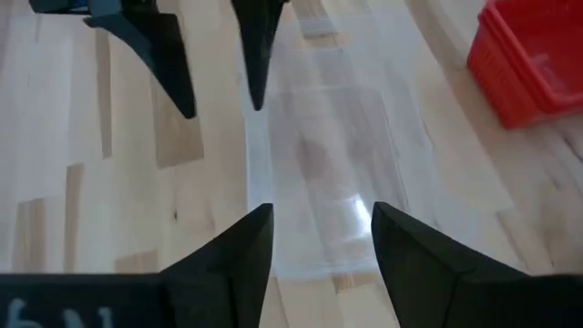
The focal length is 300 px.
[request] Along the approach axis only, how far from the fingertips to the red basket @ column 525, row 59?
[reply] approximately 15.4 centimetres
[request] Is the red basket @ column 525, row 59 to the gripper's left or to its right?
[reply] right
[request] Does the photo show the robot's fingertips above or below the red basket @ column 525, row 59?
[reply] below
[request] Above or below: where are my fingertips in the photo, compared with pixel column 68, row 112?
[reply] below
